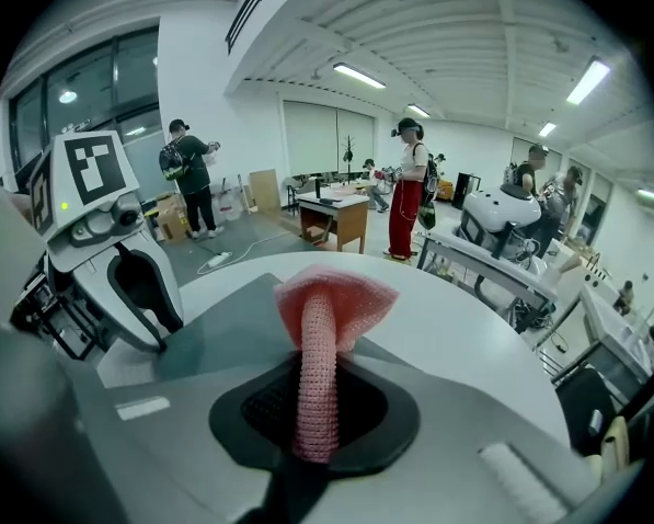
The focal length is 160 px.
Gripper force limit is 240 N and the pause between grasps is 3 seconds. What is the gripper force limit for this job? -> 240 N
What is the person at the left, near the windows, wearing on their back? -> A backpack
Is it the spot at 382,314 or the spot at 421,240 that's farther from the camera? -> Between the spot at 421,240 and the spot at 382,314, the one that lies farther from the camera is the spot at 421,240.
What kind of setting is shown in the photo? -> An indoor workshop or lab
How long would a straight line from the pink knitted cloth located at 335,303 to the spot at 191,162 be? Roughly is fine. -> The vector from the pink knitted cloth located at 335,303 to the spot at 191,162 has a length of 2.69m.
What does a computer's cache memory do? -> It stores frequently used data so that the processor can reach it quickly.
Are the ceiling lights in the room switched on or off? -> The ceiling lights are switched on.
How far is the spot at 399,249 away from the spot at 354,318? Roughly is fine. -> Measured point to point, the spot at 399,249 and the spot at 354,318 are 1.98m apart.
